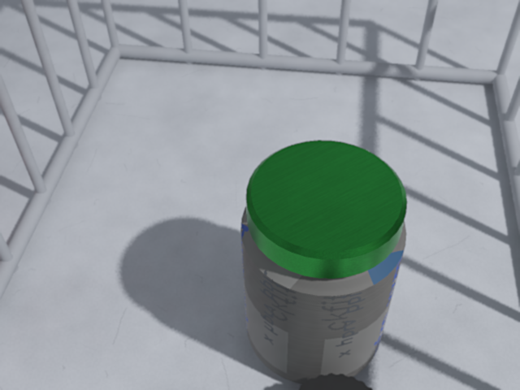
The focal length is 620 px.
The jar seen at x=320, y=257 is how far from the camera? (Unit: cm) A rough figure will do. It's roughly 21 cm from the lens.
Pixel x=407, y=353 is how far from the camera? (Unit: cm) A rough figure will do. It's roughly 29 cm from the lens.
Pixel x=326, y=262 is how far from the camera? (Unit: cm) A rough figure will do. It's roughly 21 cm from the lens.
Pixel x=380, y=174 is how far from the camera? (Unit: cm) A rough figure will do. It's roughly 23 cm from the lens.
